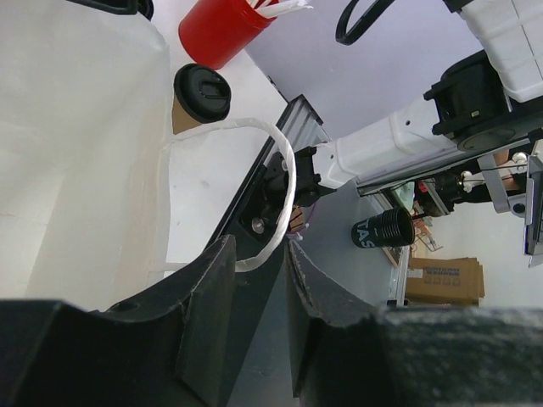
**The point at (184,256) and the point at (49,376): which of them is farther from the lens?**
point at (184,256)

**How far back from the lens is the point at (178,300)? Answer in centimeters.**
7.9

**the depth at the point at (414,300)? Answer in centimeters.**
229.2

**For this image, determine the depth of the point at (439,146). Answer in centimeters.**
41.1

